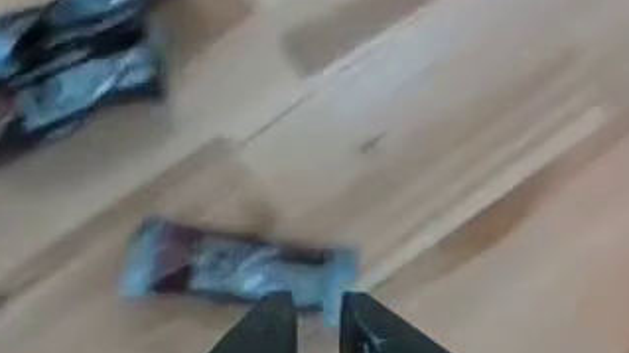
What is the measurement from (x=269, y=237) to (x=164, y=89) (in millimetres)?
72

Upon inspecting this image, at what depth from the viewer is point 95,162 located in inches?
9.51

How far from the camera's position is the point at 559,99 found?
0.293 metres

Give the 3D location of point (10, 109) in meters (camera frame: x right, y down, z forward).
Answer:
(-0.110, -0.024, 0.225)

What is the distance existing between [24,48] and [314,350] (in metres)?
0.162

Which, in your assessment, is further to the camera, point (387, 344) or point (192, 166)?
point (192, 166)

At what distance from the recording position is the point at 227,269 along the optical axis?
24.6cm

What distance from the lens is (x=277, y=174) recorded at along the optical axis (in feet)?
0.852

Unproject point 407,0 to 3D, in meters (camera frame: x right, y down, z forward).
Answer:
(0.038, -0.073, 0.275)

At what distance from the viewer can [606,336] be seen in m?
0.298

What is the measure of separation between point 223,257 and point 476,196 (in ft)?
0.371

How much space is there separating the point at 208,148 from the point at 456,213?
110 millimetres

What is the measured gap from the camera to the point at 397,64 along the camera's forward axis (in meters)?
0.274

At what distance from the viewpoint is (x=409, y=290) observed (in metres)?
0.274

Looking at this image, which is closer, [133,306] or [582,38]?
[133,306]

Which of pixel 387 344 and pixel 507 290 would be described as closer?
pixel 387 344

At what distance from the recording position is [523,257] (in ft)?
0.945
